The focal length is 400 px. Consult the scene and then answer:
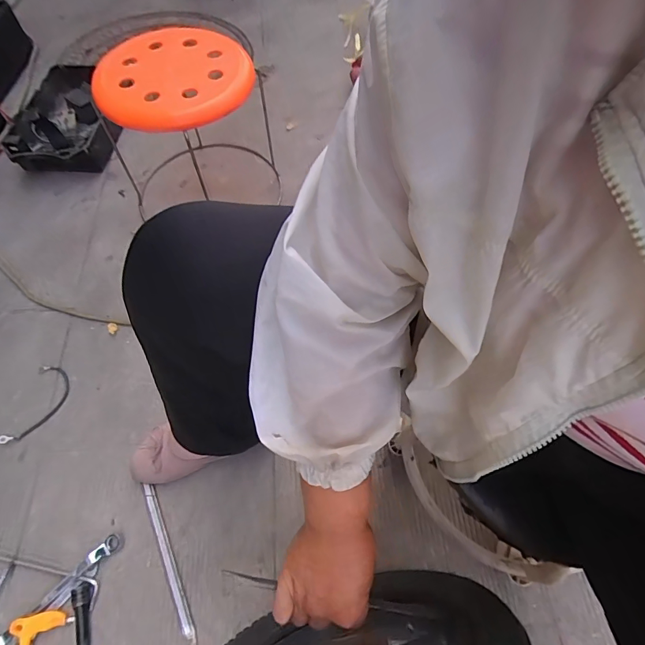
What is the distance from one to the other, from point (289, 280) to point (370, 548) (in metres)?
0.24

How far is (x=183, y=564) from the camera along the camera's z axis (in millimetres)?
614

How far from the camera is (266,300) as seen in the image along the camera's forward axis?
0.30 metres

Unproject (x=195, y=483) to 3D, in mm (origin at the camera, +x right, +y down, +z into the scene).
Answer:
(-206, 260, 648)

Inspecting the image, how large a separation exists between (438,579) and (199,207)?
0.52 meters

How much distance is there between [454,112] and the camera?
0.538 ft

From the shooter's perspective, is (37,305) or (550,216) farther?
(37,305)

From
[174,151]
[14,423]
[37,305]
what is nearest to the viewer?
[14,423]

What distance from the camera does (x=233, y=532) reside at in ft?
2.06

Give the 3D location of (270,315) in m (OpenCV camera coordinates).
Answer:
(-0.040, -0.005, 0.305)

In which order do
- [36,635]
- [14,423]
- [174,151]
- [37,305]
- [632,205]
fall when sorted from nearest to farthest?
[632,205] → [36,635] → [14,423] → [37,305] → [174,151]

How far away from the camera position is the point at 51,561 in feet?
2.03

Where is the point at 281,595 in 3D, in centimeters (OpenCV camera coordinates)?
(-3.8, 24.9, 36.5)

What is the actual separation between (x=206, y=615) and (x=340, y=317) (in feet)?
1.88

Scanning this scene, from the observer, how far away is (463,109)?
0.16 m

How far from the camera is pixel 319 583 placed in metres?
0.35

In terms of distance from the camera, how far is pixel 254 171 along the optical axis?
1009 millimetres

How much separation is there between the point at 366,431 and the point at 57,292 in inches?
32.09

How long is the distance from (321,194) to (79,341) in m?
0.73

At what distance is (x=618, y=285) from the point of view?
16.5 centimetres

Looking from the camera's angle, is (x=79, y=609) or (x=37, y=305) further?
(x=37, y=305)

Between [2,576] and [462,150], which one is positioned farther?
[2,576]

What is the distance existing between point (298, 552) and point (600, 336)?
307mm
